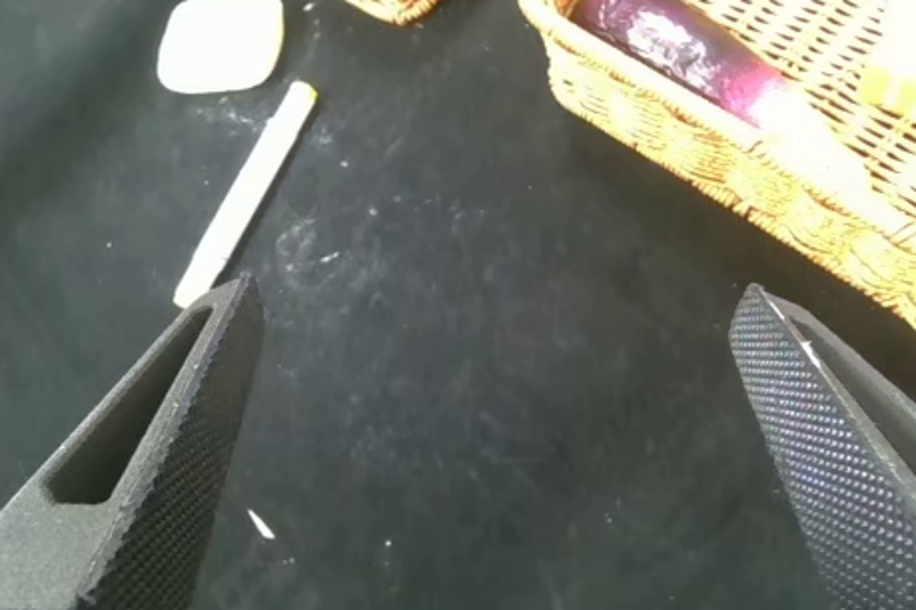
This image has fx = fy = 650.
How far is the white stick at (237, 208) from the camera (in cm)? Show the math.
Physical size: about 15.7 cm
Edges: (183, 306), (308, 83)
Size in pixels = sqrt((308 - 183)^2 + (306 - 83)^2) = 256 px
Depth = focal length * physical size / size in pixels = 650 * 15.7 / 256 = 39.9 cm
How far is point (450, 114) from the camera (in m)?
0.363
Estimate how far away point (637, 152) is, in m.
0.318
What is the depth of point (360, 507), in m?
0.326
